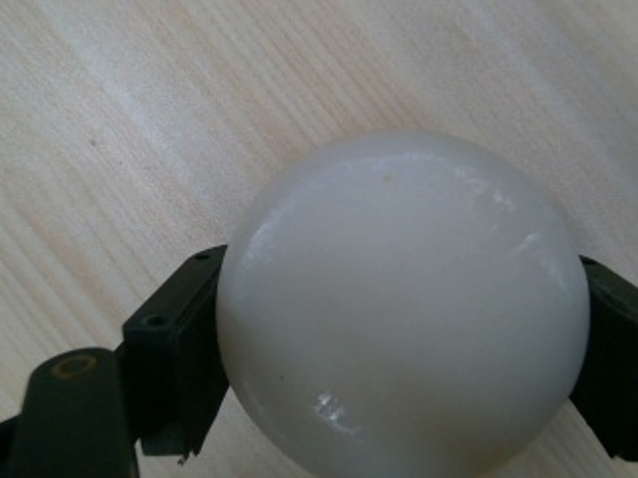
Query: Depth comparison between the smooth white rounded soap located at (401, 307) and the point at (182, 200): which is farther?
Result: the point at (182, 200)
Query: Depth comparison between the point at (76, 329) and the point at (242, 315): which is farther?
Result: the point at (76, 329)
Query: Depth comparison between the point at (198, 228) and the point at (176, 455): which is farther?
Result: the point at (198, 228)
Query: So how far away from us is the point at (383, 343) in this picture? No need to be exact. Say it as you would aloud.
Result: seven centimetres
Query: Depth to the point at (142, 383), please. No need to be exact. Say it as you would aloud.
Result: seven centimetres
